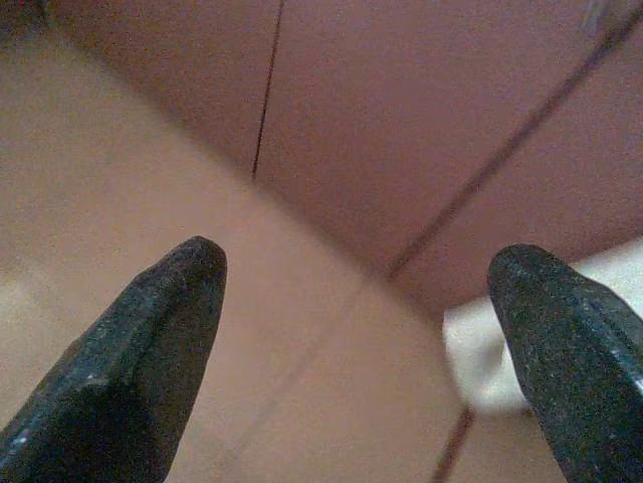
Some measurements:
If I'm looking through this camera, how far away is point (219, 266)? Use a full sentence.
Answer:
From where the picture was taken, point (219, 266) is about 9.4 cm away.
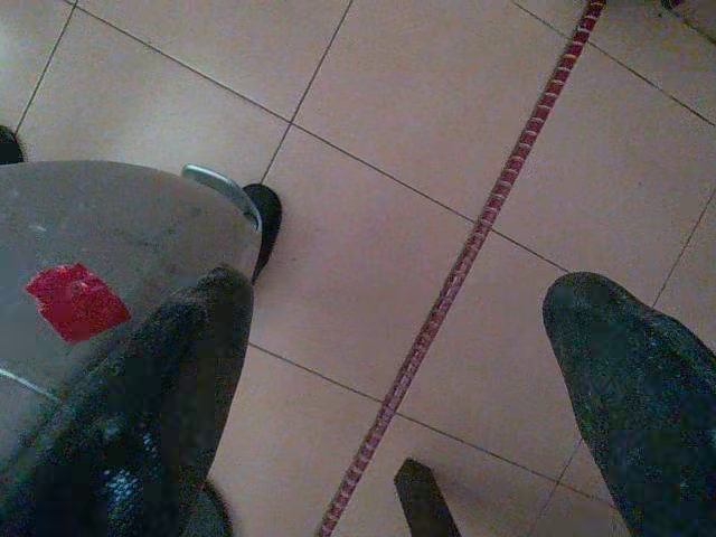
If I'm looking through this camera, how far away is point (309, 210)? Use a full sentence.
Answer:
From where the picture was taken, point (309, 210) is about 63.4 cm away.
